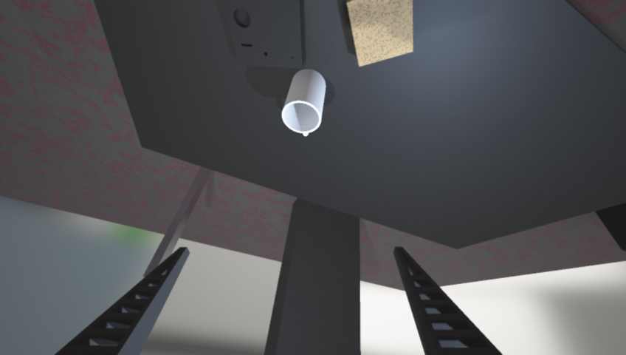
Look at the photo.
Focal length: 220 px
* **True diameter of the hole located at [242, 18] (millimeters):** 27 mm
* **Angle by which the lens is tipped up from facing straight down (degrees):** 54°
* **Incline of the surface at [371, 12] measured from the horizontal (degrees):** 0°
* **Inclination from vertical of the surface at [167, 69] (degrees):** 90°
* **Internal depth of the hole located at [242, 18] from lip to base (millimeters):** 11 mm
